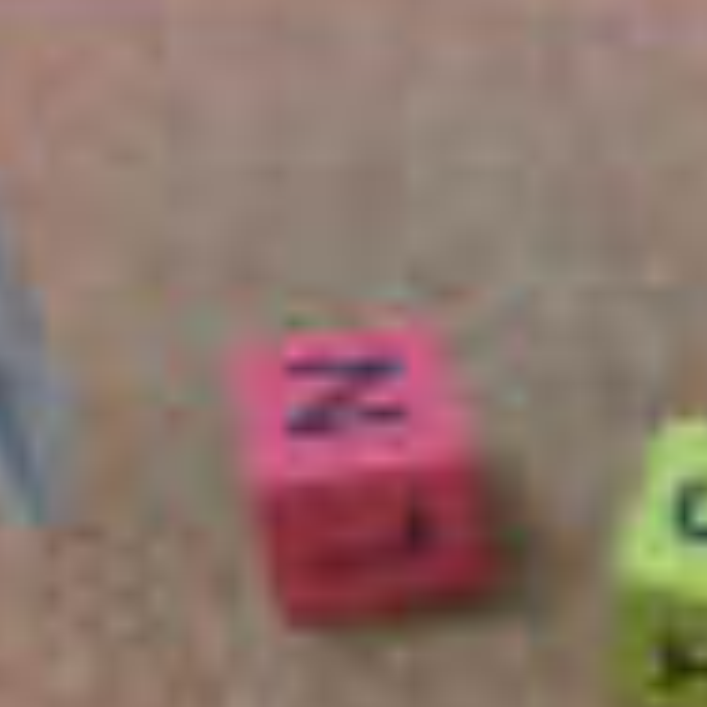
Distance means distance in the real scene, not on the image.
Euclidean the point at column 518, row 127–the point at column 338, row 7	2.7 inches.
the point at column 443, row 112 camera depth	14.4 inches.
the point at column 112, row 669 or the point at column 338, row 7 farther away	The point at column 338, row 7.
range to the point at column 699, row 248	12.8 inches.
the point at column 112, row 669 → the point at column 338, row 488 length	2.1 inches.
